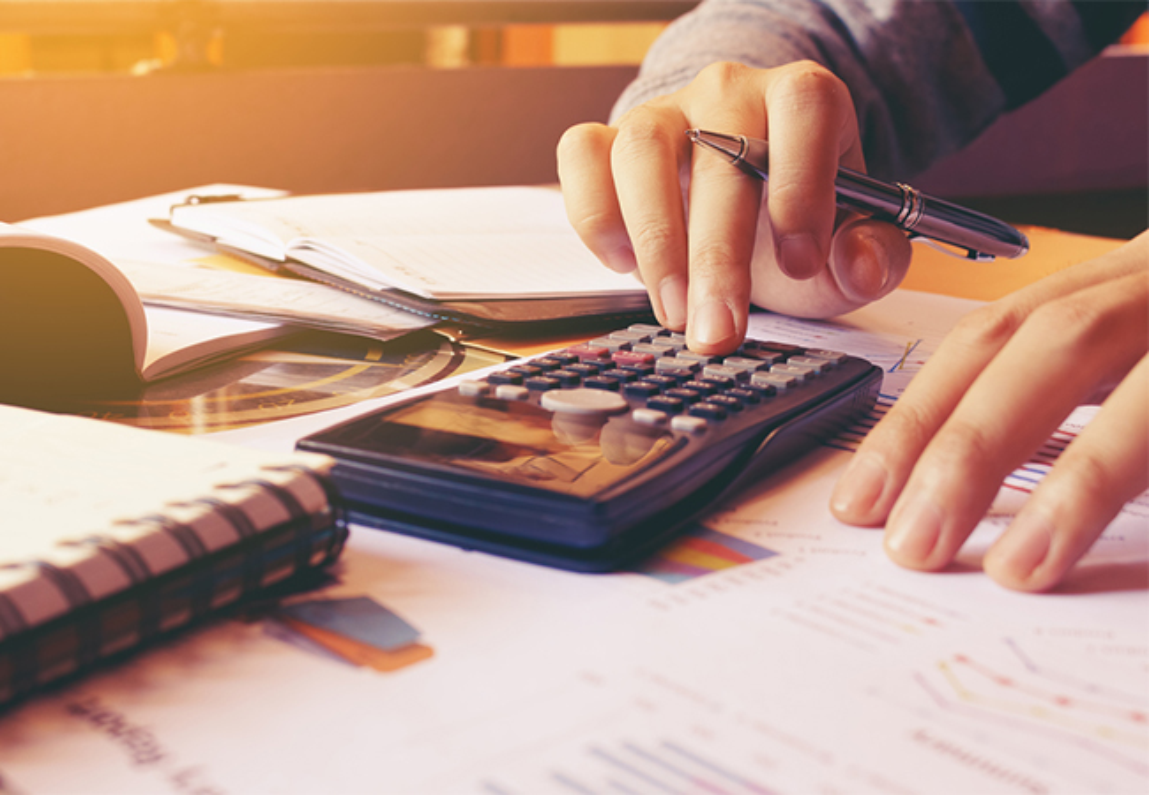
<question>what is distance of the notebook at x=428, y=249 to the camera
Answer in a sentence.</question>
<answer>The notebook at x=428, y=249 appears at a camera distance of 49.9 cm.</answer>
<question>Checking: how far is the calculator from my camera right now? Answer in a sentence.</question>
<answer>From where the picture was taken, the calculator is about 31.8 cm away.</answer>
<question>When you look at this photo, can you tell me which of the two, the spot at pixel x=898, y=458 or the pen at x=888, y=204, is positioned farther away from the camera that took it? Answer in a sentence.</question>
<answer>Looking at the spot at pixel x=898, y=458 and the pen at x=888, y=204, the one further back is the pen at x=888, y=204.</answer>
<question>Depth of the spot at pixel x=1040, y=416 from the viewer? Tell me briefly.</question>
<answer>The depth of the spot at pixel x=1040, y=416 is 31.1 cm.</answer>
